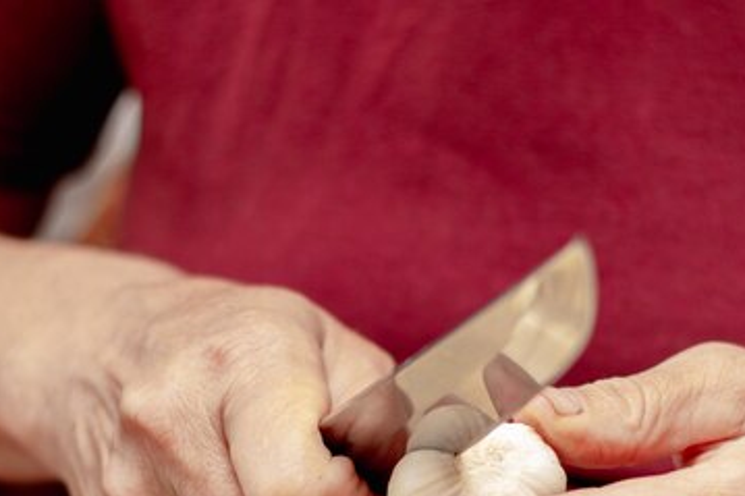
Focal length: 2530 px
* **real distance the spot at (725, 245) to the spot at (673, 19) (inches):** 3.2
* **depth of the kitchen knife at (476, 364) (inches):** 25.4
* **viewer distance to the spot at (725, 245) (inches):** 34.7
* **depth of the spot at (243, 96) (inches):** 37.8
* **straight-line distance the kitchen knife at (476, 364) to the spot at (658, 113) (inches):** 10.5
* **depth of the spot at (658, 113) (inches):** 34.9
